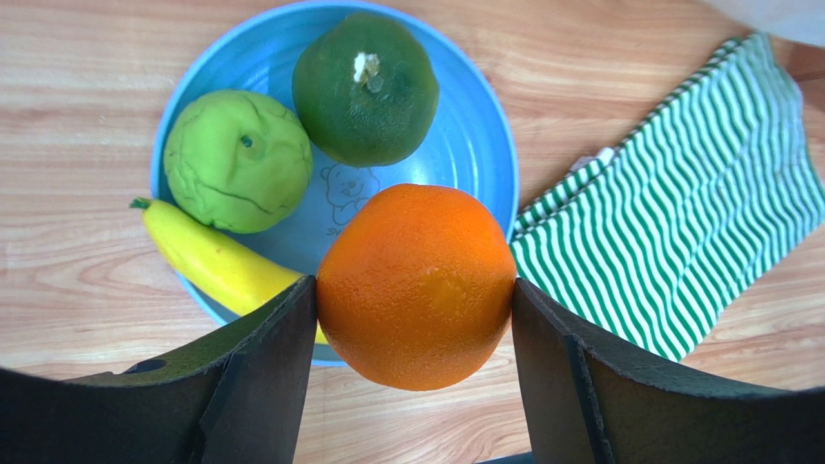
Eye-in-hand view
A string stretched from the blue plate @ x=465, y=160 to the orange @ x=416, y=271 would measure 6.2 inches.
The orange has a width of 2.5 inches.
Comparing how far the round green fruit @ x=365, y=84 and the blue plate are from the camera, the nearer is the round green fruit.
